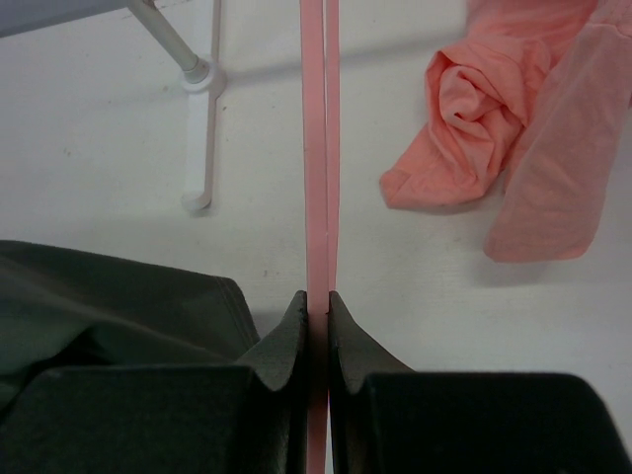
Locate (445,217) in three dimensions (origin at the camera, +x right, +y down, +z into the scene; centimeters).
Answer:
(12.8, -2.7, 40.9)

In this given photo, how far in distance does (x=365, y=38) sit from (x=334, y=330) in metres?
0.47

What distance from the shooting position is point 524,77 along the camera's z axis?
1.201ft

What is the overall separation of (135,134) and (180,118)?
0.242 feet

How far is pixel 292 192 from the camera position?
18.28 inches

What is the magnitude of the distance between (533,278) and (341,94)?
300 mm

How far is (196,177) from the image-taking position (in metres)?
0.48

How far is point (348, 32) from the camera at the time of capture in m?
0.49

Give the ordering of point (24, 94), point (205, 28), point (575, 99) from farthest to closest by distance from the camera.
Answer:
1. point (24, 94)
2. point (205, 28)
3. point (575, 99)

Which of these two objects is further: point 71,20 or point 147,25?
point 71,20

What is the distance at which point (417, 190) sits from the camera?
1.324 feet

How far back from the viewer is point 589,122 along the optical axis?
0.641 ft

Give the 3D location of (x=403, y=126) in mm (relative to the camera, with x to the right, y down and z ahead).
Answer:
(91, -133, 443)

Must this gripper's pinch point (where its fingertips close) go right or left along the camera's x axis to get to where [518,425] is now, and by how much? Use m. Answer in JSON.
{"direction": "right", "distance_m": 0.017}

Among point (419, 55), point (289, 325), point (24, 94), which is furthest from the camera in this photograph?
point (24, 94)

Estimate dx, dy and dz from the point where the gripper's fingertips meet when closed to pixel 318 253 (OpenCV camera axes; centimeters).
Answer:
(0.0, -1.5, -3.4)

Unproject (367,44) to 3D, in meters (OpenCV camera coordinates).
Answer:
(0.054, -0.245, 0.477)

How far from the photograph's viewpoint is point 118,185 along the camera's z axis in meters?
0.54

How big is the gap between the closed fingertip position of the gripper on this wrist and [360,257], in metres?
0.28

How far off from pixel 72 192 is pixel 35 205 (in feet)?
0.23

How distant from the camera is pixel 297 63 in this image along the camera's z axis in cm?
50.0

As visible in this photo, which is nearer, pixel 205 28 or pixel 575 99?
pixel 575 99

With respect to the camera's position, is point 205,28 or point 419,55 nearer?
point 419,55

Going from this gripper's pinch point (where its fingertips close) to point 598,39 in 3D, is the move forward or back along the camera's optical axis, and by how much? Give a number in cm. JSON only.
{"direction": "forward", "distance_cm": 2.3}

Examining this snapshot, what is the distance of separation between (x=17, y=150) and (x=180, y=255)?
0.37 m

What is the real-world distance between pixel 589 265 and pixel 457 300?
125 mm

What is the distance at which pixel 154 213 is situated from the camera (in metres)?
0.51
